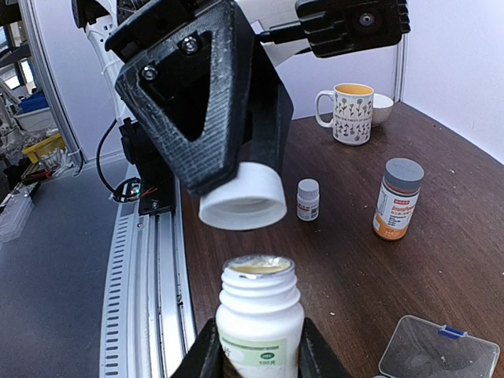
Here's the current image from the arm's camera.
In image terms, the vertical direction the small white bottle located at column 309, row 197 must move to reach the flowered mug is up.
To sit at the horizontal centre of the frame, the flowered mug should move left.
